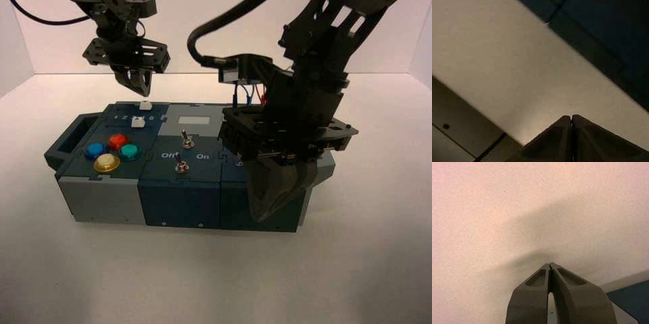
(1) Of point (475, 79) and point (631, 129), which sits deeper in the scene? Answer in a sentence.
Solution: Between point (475, 79) and point (631, 129), the greater distance from the camera belongs to point (475, 79).
(2) Can you tell how much farther the camera is from point (463, 40) than from point (644, 113)? Answer in a sentence.
Solution: With point (644, 113) set to zero depth, point (463, 40) sits at 3.5 cm.
(3) Guess how far point (548, 34) is from the lens. Answer in a sentence.
Solution: The distance between the lens and point (548, 34) is 21.9 cm.
(4) 30 cm: is point (556, 69) farther than that from the camera?
Solution: No.
(5) How far off is point (482, 46) from whoever took this picture? Answer in a sentence.
Solution: Point (482, 46) appears at a camera distance of 24.6 cm.
(6) need distance point (482, 46) to point (475, 79)
Answer in a sentence.
Solution: The distance of point (482, 46) from point (475, 79) is about 3.5 cm.
(7) distance point (644, 113) and point (548, 34)
Answer in a sentence.
Solution: The segment joining point (644, 113) and point (548, 34) has a length of 9.8 cm.
(8) Distance, point (631, 129) to point (463, 40)? Answer in a sentence.
Solution: Measured in 3D, the distance from point (631, 129) to point (463, 40) is 16.4 cm.
